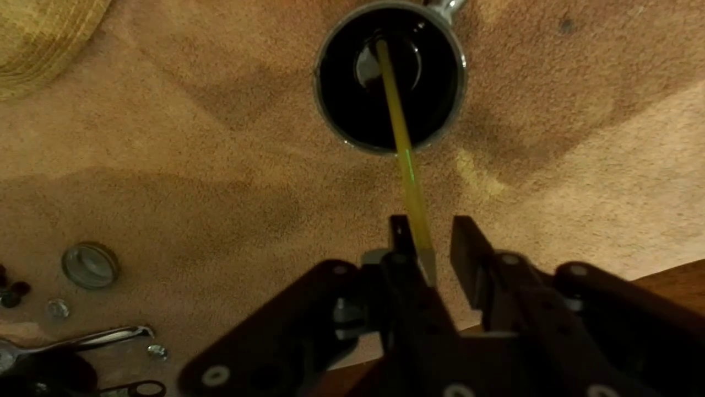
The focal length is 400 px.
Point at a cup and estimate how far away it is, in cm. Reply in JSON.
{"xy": [361, 91], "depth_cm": 26.5}
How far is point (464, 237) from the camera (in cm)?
15.0
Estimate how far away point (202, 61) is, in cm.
28.0
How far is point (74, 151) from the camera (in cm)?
31.1
